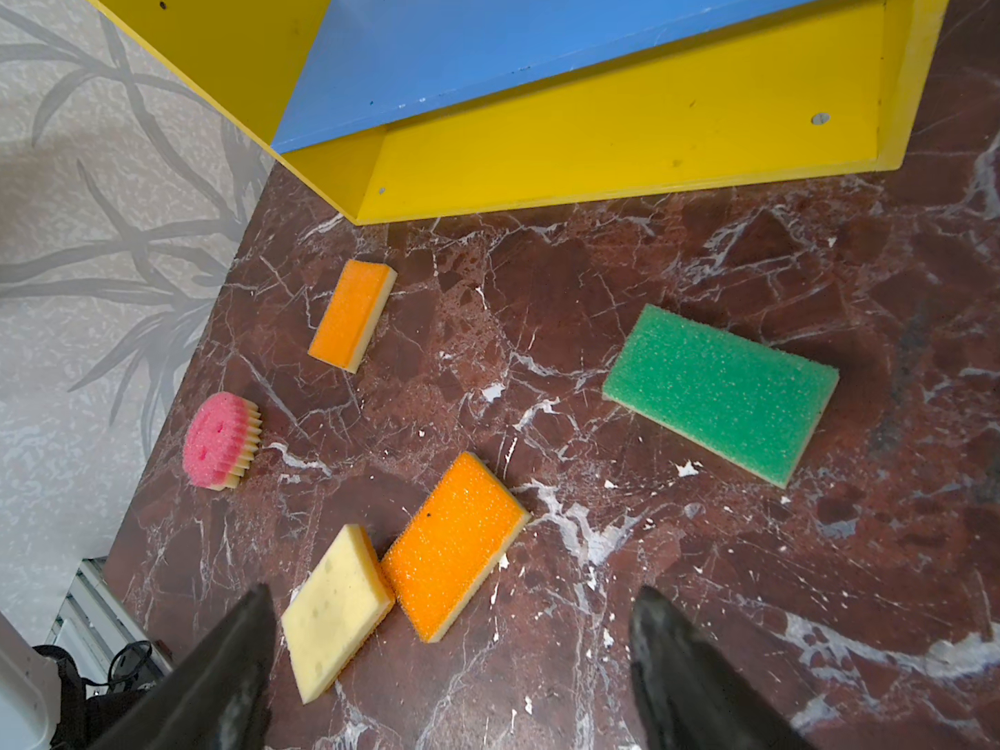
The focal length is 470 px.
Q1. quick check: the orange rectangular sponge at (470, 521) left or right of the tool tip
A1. Right.

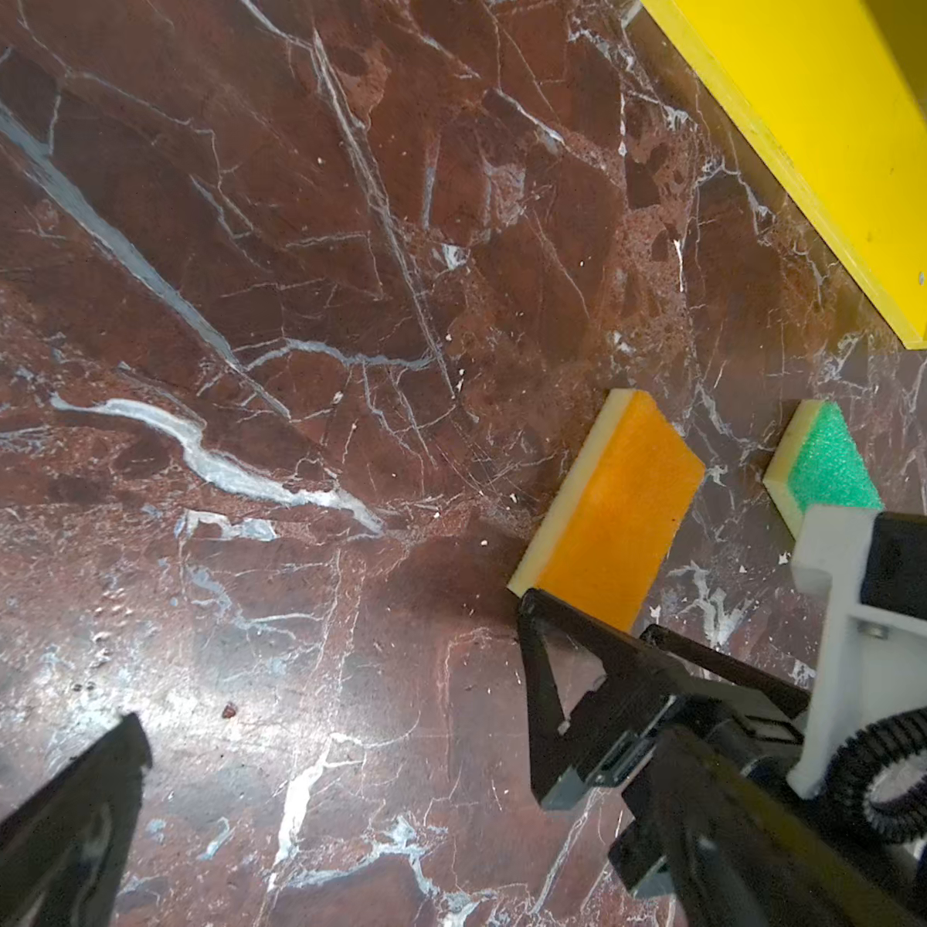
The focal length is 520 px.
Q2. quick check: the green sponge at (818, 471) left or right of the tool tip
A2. Right.

